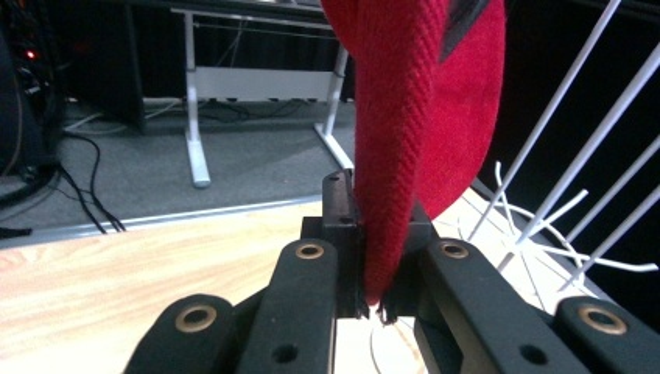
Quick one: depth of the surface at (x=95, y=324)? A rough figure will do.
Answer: 0.36 meters
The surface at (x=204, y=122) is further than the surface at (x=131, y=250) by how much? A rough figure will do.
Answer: 1.45 meters
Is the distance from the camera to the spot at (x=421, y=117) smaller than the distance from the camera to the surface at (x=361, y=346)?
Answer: yes
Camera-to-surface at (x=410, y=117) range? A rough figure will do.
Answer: 0.06 meters
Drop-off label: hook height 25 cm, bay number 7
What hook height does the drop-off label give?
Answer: 25 cm
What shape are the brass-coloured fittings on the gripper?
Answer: They are round, like small rings.
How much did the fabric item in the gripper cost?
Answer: Can't tell from the photo.
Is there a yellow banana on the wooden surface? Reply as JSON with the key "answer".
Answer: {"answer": "no"}
